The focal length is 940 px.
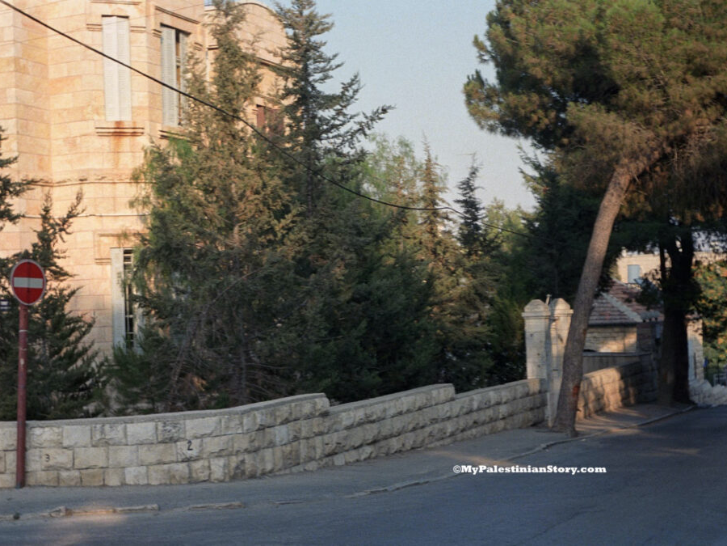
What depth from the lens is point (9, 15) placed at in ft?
65.7

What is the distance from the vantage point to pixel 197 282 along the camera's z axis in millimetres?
15381

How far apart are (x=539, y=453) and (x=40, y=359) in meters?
8.34

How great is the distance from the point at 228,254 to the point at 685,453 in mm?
7885

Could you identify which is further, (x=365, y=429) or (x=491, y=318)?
(x=491, y=318)

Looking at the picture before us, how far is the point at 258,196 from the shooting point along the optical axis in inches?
640

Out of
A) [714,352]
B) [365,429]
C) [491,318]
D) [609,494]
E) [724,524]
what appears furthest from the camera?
[714,352]

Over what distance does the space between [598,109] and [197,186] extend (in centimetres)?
900

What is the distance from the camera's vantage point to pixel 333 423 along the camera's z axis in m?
13.0

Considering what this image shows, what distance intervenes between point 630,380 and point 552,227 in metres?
5.44

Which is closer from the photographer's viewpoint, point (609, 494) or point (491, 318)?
point (609, 494)

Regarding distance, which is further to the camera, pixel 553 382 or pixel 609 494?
pixel 553 382

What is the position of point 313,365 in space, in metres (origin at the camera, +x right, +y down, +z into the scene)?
(-0.84, 1.55, 15.95)

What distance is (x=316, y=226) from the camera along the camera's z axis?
703 inches

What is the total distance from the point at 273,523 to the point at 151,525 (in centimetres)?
113

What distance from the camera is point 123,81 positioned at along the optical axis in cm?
2071

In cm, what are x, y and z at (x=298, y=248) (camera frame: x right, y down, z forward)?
(-116, -43, 1681)

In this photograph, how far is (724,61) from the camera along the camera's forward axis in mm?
18695

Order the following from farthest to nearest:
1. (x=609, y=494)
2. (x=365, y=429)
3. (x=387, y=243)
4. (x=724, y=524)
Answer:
(x=387, y=243) > (x=365, y=429) > (x=609, y=494) > (x=724, y=524)

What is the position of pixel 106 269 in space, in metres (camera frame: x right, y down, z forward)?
(-5.58, -0.07, 20.54)

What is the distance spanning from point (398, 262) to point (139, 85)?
6.88 meters

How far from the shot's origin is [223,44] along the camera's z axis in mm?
16973

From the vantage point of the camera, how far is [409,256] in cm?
2115
